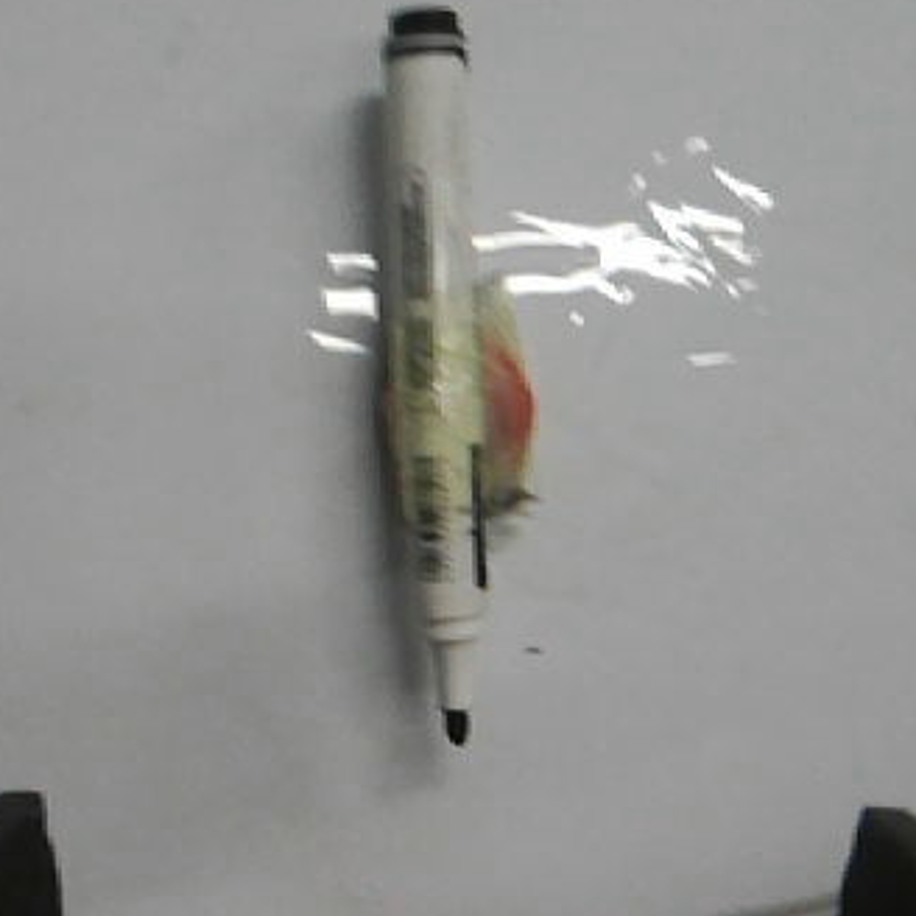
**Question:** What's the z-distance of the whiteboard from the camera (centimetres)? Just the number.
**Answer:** 28.0

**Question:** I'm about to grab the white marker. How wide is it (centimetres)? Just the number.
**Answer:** 1.7

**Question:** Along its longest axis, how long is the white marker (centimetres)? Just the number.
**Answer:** 13.2

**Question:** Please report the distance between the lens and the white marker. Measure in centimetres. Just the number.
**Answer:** 24.7

